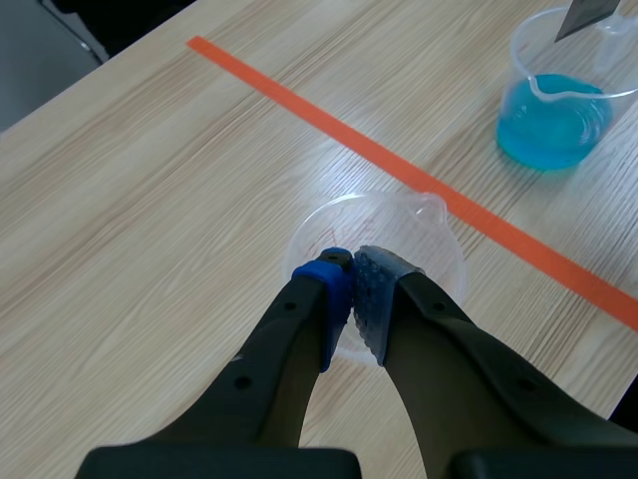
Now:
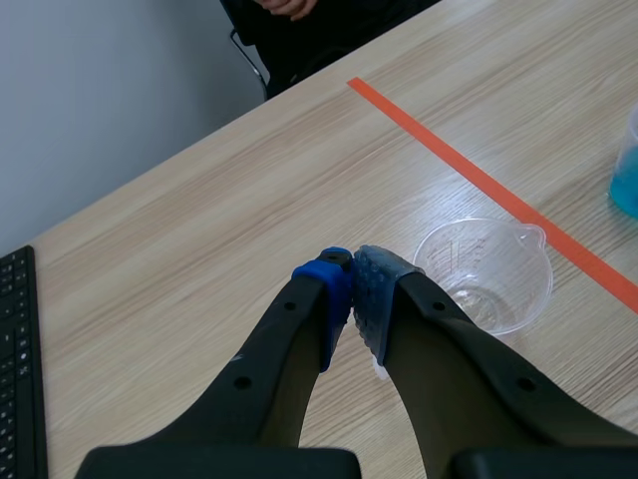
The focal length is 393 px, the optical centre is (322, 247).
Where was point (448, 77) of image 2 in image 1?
[305, 27]
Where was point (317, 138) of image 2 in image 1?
[156, 116]
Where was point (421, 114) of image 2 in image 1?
[279, 73]
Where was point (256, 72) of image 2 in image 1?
[85, 46]
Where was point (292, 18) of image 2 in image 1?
out of view
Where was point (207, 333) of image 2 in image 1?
[29, 411]
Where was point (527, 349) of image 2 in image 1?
hidden
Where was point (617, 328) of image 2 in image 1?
[532, 296]
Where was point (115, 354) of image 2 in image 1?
out of view
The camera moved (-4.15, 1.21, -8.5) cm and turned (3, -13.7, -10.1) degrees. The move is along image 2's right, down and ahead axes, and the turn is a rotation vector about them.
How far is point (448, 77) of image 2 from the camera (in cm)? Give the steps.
Same point in image 1: (305, 27)
Lens distortion: small
Without the rotation = (305, 27) rotated by (-3, 13.7, 10.1) degrees = (436, 56)
Disparity in y = 56 - 77 = -21 px
Pixels from centre = 56 - 247 = -191 px
Depth = (focal length · move down - pixels from centre · move ahead) / disparity = (393 · 1.21 - (-191) · (-8.5)) / (-21) = (475.53 - 1623.5) / (-21) = -1147.97 / (-21) = 54.7 cm
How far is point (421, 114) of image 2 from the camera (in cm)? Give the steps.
Same point in image 1: (279, 73)
Lens distortion: small
Without the rotation = (279, 73) rotated by (-3, 13.7, 10.1) degrees = (402, 99)
Disparity in x = 402 - 421 = -19 px
Pixels from centre = 402 - 322 = 80 px
Depth = (focal length · move right - pixels from centre · move ahead) / disparity = (393 · (-4.15) - 80 · (-8.5)) / (-19) = (-1630.95 - (-680)) / (-19) = -950.95 / (-19) = 50.1 cm
